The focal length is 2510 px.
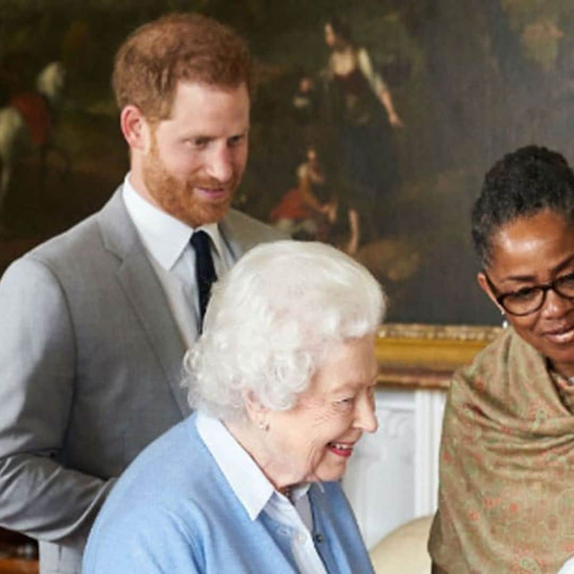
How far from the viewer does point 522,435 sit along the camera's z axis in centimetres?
583

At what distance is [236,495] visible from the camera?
474 cm

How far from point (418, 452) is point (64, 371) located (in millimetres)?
4531

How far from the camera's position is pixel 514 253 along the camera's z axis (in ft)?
17.3

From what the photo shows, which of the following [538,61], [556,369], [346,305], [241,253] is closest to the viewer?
[346,305]

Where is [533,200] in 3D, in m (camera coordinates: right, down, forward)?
(0.52, -0.18, 5.32)

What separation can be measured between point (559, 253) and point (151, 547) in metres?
1.24

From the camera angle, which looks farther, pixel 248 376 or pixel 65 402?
pixel 65 402

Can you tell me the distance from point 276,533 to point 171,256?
1.63 meters

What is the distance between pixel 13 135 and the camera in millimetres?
11260

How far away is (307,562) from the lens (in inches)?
195

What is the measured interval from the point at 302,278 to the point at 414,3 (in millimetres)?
5302

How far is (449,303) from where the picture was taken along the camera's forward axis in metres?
9.93

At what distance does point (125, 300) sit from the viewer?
20.1ft

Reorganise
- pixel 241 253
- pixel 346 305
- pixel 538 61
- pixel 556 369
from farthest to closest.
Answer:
pixel 538 61
pixel 241 253
pixel 556 369
pixel 346 305

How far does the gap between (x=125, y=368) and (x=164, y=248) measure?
0.48 m

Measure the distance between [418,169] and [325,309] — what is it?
542 cm

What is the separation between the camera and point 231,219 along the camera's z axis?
6.95 metres

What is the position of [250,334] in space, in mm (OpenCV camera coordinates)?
(-69, 87, 4659)

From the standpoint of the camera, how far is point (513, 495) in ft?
19.0

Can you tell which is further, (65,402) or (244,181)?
(244,181)

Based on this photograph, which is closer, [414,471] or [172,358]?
[172,358]

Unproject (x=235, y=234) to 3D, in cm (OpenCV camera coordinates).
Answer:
(-14, -14, 685)
